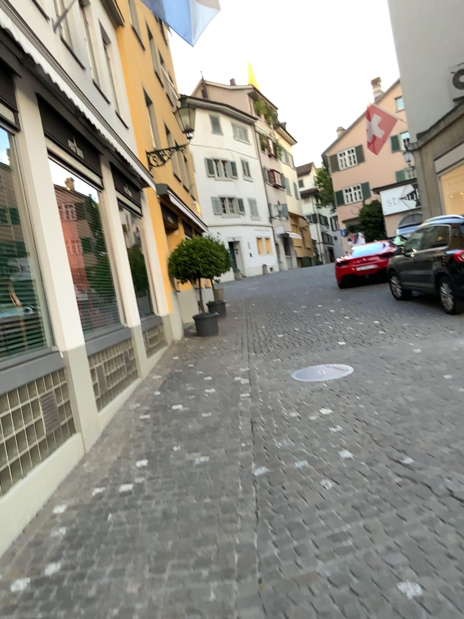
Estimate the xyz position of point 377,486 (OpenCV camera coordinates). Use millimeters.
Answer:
(881, 1104, 3078)

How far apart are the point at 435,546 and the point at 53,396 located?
2950 millimetres

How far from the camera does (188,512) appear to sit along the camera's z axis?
10.2 ft

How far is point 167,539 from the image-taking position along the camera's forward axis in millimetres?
2846

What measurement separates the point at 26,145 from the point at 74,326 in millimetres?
1643

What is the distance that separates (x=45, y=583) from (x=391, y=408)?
2967mm

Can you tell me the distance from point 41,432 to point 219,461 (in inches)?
53.4

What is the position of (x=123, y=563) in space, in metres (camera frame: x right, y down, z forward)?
(-0.56, 1.36, 2.66)

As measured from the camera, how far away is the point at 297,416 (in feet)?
15.1

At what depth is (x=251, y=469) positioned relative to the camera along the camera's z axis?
3.61 meters

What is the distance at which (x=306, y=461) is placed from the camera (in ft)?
11.8

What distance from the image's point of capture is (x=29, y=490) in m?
3.32

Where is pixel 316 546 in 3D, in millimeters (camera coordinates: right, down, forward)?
(427, 1214, 2545)

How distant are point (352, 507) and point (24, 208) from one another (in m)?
3.58

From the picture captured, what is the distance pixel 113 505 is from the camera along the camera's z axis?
337 centimetres

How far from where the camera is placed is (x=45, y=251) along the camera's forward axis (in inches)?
179

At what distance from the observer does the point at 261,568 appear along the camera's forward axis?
2.45 metres
